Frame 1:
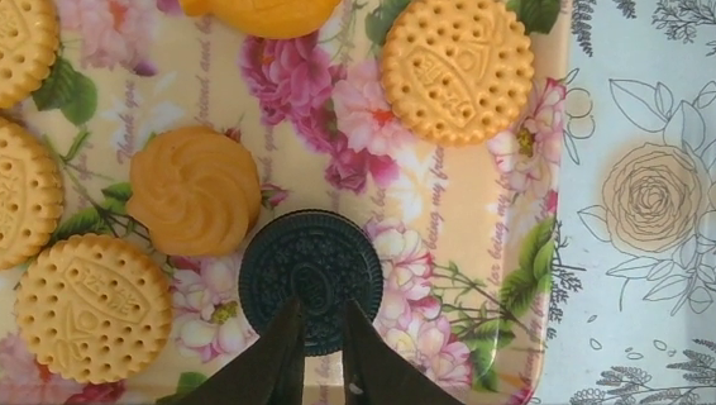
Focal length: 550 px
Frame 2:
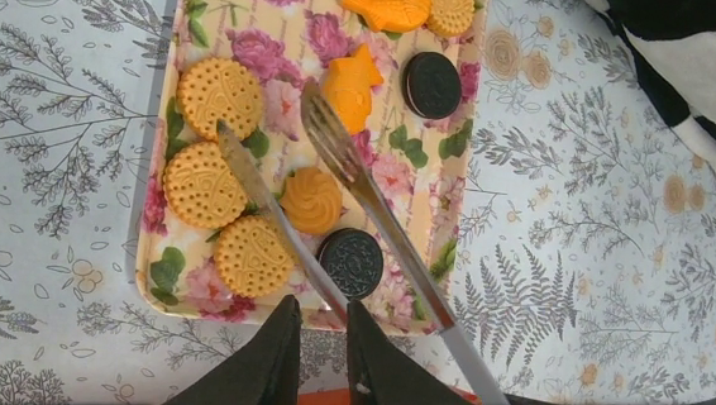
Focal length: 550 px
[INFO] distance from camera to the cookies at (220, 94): 30.7 cm
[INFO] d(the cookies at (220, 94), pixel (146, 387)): 17.0 cm
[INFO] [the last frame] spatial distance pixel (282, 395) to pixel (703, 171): 63.0 cm
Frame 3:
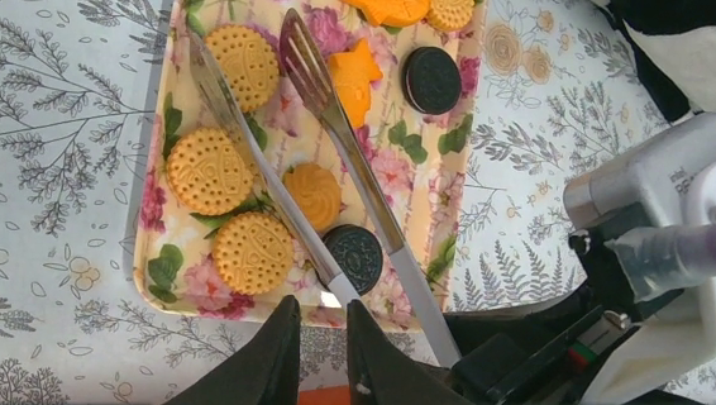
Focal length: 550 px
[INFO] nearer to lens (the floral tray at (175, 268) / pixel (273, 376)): Pixel (273, 376)
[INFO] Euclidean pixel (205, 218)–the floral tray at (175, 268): 3.3 cm
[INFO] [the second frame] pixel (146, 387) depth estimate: 29.1 cm
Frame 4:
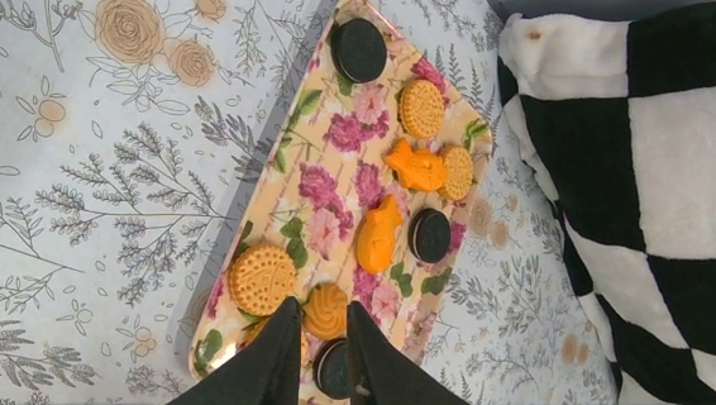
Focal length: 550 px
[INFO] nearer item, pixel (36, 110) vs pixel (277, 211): Pixel (36, 110)
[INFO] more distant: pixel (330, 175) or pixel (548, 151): Pixel (548, 151)
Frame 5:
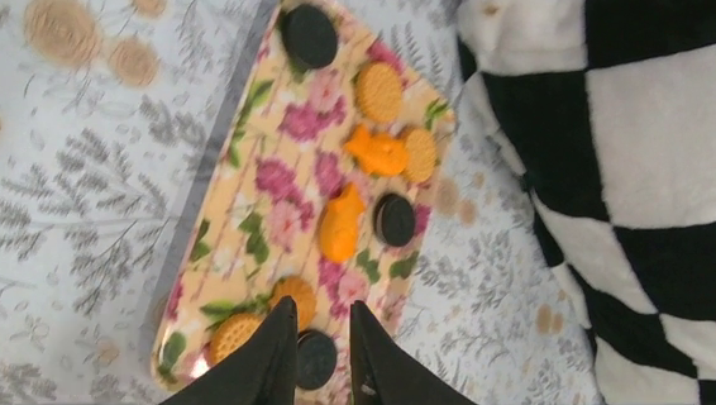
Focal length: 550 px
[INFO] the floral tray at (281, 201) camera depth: 39.5 cm
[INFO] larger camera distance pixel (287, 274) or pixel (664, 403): Pixel (664, 403)
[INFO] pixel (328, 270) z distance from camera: 42.8 cm
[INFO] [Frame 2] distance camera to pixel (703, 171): 58.8 cm
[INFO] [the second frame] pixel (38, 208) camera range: 26.8 cm
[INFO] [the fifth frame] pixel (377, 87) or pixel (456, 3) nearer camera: Pixel (377, 87)
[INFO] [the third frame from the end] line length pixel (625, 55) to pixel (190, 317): 45.1 cm
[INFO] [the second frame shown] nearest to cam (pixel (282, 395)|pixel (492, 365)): Pixel (282, 395)
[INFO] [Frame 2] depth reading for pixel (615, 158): 51.2 cm
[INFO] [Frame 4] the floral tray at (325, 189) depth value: 40.4 cm
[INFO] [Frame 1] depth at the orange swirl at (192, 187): 16.2 cm
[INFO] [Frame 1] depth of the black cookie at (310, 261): 16.9 cm
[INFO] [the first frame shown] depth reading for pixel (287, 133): 17.6 cm
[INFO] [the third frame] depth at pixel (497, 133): 43.3 cm
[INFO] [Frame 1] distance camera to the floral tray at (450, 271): 18.6 cm
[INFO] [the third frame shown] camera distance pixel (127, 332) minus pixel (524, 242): -16.1 cm
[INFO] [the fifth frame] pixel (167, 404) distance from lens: 7.6 cm
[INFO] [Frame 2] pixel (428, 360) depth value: 39.4 cm
